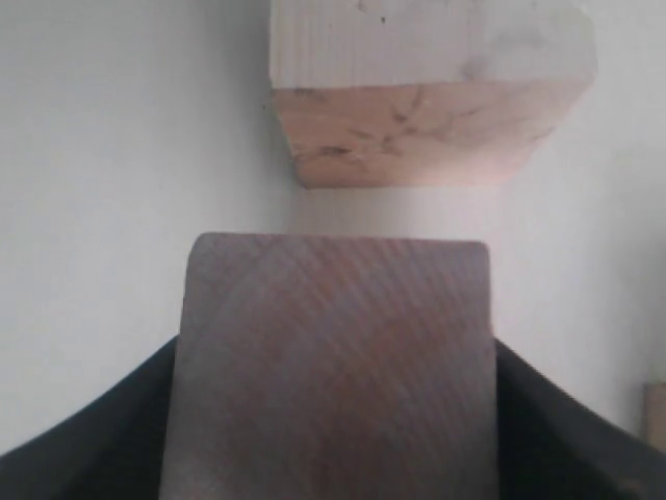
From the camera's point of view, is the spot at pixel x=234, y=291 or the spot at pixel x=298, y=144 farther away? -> spot at pixel x=298, y=144
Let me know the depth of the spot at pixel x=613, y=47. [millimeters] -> 211
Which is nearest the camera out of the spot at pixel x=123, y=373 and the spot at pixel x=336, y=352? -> spot at pixel x=336, y=352
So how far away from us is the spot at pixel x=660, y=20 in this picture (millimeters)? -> 212
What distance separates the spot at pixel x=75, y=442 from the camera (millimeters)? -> 74
